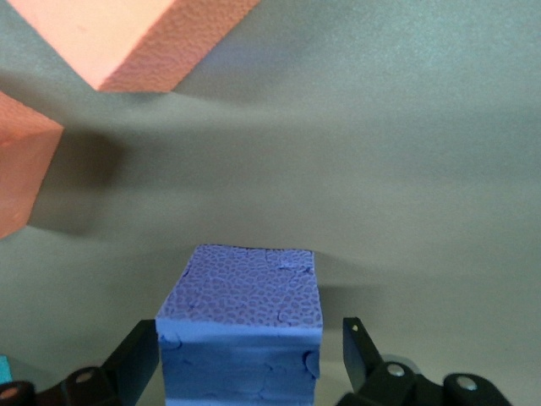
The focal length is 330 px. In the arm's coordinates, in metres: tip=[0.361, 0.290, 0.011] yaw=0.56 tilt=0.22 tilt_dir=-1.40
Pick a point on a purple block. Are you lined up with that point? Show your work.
Purple block: pixel (239, 321)
Spot straight below the gripper: (250, 323)
Error right in the picture ≈ 0.002 m
Error up in the picture ≈ 0.032 m
Picture right, in the arm's axes = (cos(yaw), sin(yaw)) = (cos(0.56), sin(0.56)) = (0.847, 0.531)
Picture up, in the arm's axes = (-sin(yaw), cos(yaw)) = (-0.531, 0.847)
Move = error right · picture right + error up · picture up = 0.002 · (0.847, 0.531) + 0.032 · (-0.531, 0.847) = (-0.015, 0.028) m
New position = tip + move = (0.361, 0.290) + (-0.015, 0.028) = (0.346, 0.318) m
Length of the move = √((-0.015)² + 0.028²) = 0.032 m
Lined up (within 0.02 m)? 0.032 ≥ 0.02, so no
